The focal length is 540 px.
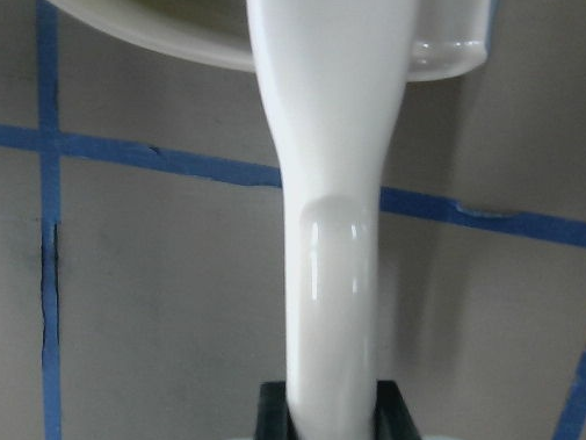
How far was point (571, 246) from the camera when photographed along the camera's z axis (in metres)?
0.196

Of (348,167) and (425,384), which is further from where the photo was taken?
(425,384)

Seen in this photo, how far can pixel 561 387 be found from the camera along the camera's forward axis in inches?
8.36

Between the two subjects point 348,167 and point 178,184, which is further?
point 178,184

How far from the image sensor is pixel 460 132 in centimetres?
19.2

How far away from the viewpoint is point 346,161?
130 mm

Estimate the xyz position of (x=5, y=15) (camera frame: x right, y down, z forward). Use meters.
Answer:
(-0.116, -0.083, 0.216)

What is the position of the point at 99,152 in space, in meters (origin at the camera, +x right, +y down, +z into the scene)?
(-0.083, -0.029, 0.229)

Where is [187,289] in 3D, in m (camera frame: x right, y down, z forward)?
(-0.047, 0.031, 0.238)

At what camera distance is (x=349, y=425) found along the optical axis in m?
0.134

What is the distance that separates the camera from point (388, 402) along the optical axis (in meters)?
0.144

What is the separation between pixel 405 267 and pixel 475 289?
0.028 m

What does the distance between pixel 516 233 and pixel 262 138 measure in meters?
0.103

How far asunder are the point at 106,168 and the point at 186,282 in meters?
0.060

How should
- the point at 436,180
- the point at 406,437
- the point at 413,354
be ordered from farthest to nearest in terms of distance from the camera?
the point at 413,354 → the point at 436,180 → the point at 406,437

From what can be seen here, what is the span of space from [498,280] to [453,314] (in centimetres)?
2.2

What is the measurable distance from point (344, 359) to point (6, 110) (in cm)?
18.7

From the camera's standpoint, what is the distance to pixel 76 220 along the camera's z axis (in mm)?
241

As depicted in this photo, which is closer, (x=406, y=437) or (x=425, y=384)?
(x=406, y=437)

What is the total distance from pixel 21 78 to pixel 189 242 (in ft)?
0.320

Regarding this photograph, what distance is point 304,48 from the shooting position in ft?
0.414

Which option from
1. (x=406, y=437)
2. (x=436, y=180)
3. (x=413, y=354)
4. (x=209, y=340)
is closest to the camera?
(x=406, y=437)

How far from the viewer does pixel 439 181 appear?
20.0 cm
